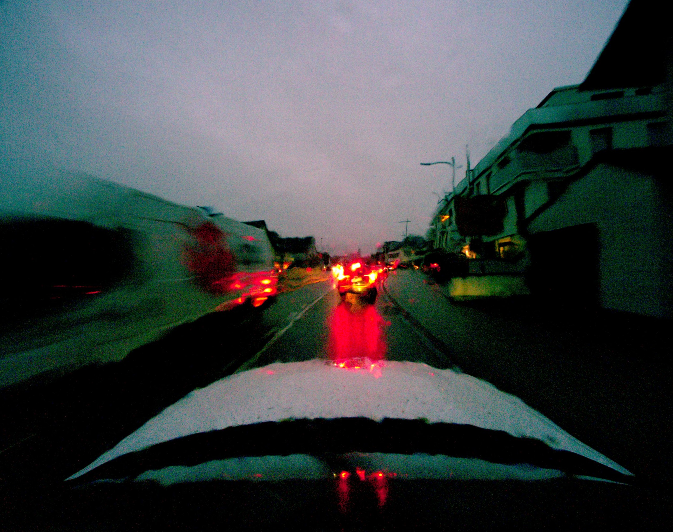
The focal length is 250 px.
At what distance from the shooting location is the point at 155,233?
3240 mm

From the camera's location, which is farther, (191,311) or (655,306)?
(655,306)

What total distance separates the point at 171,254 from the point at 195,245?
23.6 inches

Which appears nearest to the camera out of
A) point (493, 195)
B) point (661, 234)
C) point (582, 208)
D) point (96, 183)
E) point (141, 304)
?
point (141, 304)

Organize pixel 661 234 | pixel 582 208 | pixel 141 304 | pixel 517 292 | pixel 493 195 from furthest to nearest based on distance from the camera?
pixel 493 195, pixel 517 292, pixel 582 208, pixel 661 234, pixel 141 304

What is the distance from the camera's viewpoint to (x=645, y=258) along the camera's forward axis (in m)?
5.50

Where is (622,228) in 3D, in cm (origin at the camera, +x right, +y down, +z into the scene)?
(664, -83, 595)

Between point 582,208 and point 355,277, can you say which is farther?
point 355,277

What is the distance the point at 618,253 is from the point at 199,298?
9.15 m

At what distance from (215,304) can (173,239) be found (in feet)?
4.22

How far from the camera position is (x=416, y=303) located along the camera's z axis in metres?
9.36

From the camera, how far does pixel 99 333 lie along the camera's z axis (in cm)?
233

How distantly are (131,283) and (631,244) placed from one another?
9.38 metres

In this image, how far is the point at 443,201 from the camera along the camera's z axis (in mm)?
10202

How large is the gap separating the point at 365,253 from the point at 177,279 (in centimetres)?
858

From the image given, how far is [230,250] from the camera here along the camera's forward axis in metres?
5.04

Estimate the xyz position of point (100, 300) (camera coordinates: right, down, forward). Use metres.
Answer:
(-2.25, 0.34, 2.36)

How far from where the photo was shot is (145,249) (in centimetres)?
316

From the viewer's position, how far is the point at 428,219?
34.1 feet

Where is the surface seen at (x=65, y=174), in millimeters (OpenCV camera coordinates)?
(-3114, -1005, 2848)

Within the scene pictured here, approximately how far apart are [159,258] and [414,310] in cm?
723

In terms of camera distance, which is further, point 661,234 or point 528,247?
point 528,247

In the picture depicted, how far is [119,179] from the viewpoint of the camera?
3007 millimetres
